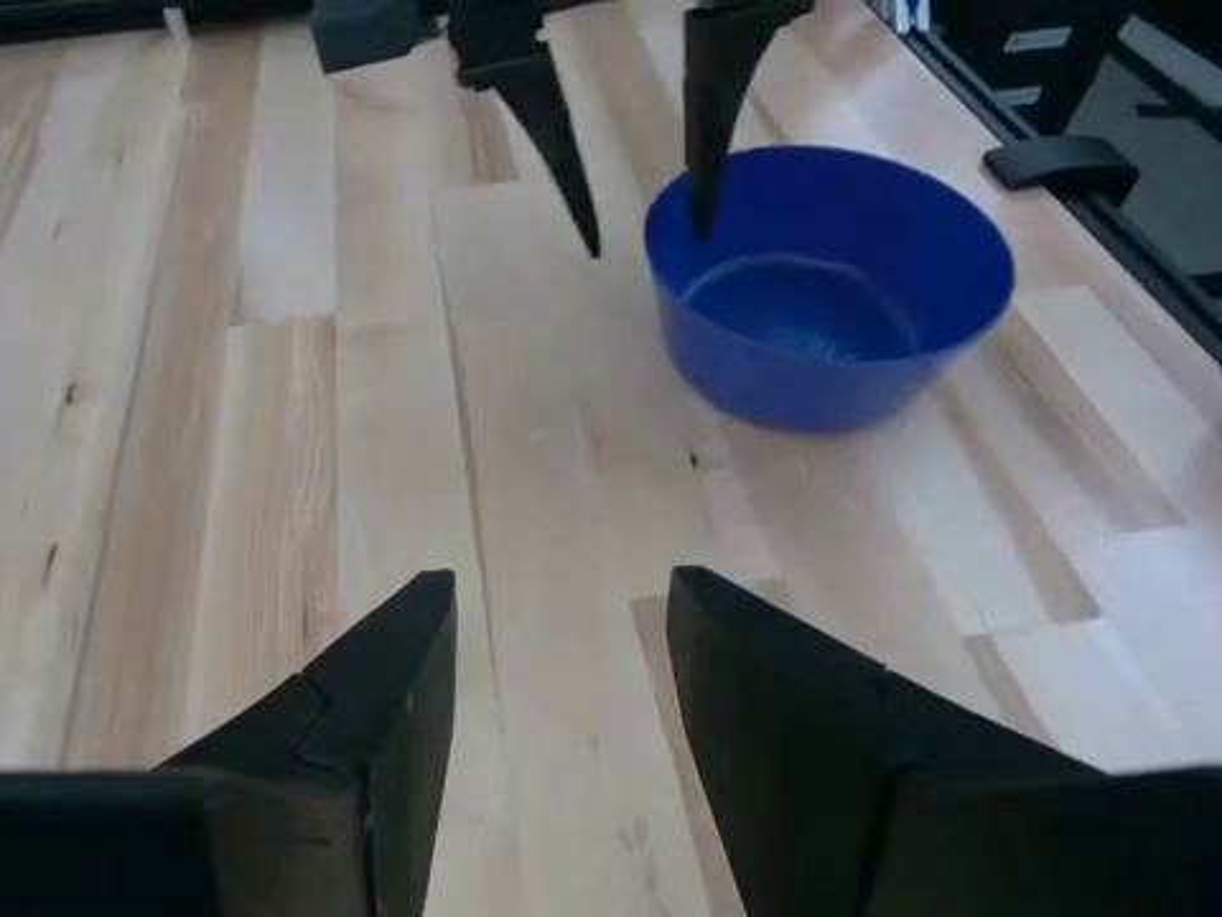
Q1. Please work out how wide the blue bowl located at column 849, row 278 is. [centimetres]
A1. 11.8 cm

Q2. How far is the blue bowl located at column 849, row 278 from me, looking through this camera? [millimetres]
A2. 326 mm

